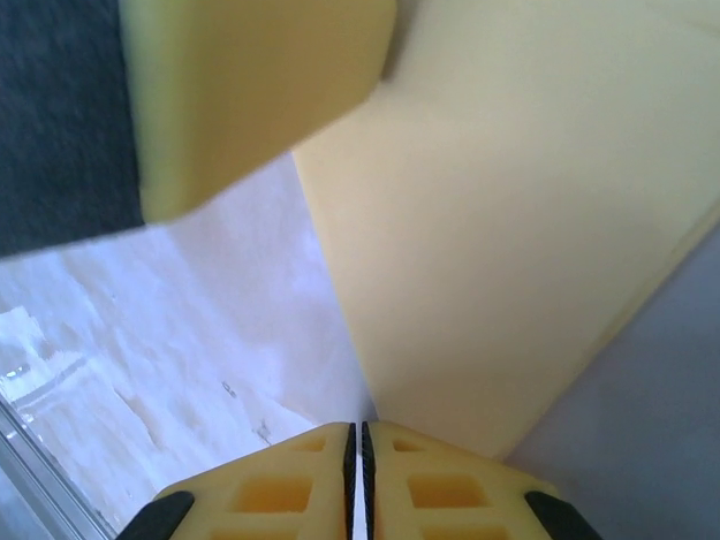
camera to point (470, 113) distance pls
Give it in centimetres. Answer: Estimated at 6.5 centimetres.
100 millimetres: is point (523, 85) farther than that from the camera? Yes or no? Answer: No
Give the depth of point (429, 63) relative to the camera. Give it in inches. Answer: It's 2.6 inches away.
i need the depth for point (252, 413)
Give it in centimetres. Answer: That's 11.4 centimetres.
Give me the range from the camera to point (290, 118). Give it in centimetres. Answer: It's about 5.5 centimetres away.
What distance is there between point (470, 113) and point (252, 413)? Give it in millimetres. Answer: Around 88 millimetres, point to point.
